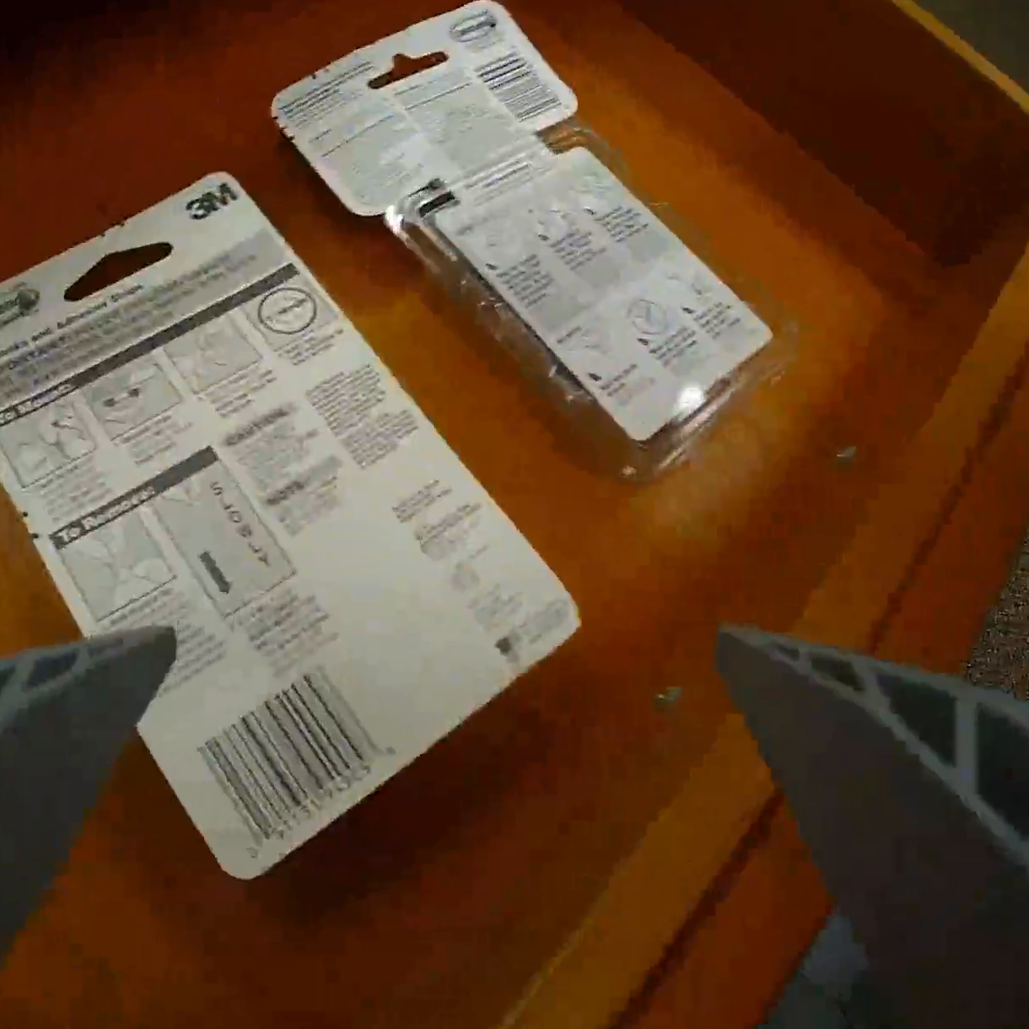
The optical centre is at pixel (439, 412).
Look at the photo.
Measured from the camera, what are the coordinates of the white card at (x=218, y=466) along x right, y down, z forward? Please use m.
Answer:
(-0.056, 0.011, 0.202)
